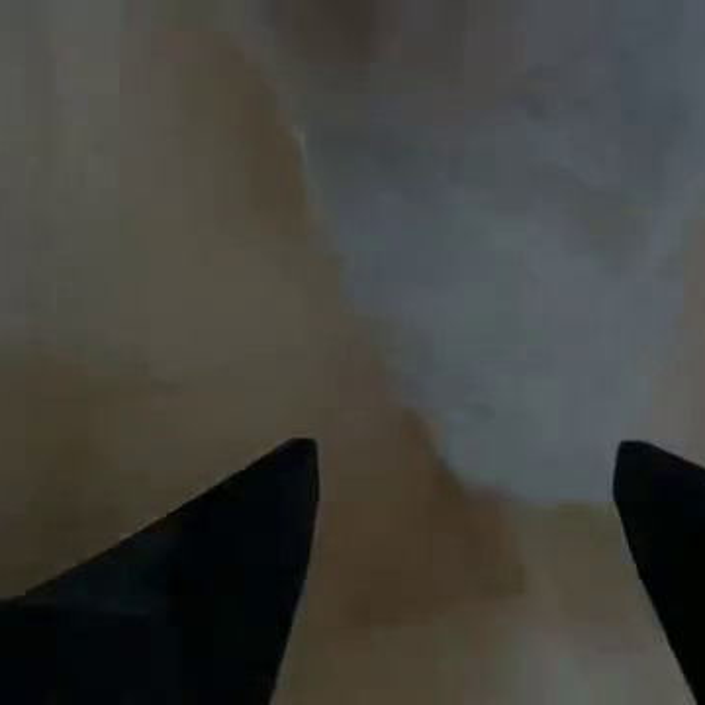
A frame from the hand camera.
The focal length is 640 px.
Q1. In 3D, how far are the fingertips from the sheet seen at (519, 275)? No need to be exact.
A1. approximately 0.06 m

